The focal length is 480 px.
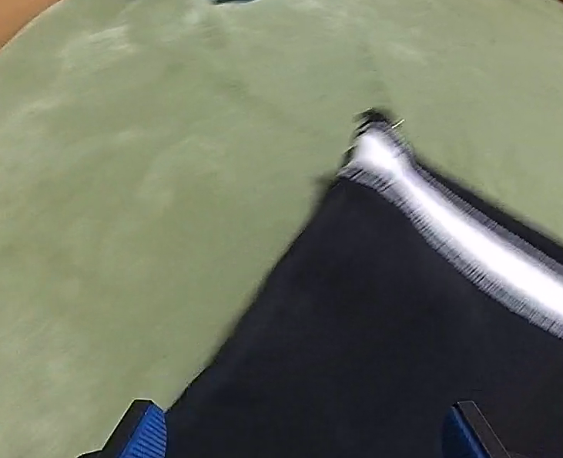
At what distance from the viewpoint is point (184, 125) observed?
11.32 inches

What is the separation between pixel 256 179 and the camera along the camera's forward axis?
0.268 meters

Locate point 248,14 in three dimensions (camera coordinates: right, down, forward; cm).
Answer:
(-3.3, -20.8, 42.5)

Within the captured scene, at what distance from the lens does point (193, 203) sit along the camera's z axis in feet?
0.803

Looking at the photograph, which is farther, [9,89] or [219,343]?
[9,89]

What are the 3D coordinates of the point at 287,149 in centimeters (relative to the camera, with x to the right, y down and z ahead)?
(0.4, -5.0, 29.4)

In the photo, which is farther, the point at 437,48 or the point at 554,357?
the point at 437,48

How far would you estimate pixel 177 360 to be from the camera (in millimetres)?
185

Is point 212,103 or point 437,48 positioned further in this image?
point 437,48

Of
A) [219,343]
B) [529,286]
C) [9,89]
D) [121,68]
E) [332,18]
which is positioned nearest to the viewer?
[219,343]

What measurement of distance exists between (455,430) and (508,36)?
0.654 metres

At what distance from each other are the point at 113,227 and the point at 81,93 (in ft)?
0.405

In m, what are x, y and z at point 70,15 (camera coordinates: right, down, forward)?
(-0.185, -0.192, 0.358)

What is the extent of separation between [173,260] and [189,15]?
27.3 cm

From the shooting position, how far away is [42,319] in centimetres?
18.0

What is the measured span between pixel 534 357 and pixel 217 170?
0.194m

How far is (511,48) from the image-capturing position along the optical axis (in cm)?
55.0

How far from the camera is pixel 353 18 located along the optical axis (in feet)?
1.560

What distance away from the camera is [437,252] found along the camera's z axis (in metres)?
0.217

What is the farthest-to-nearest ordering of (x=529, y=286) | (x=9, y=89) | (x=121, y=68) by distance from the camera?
(x=121, y=68) > (x=9, y=89) > (x=529, y=286)

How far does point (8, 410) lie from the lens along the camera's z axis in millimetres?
148

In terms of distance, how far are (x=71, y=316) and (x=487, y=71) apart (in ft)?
1.554

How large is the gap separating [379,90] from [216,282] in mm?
240
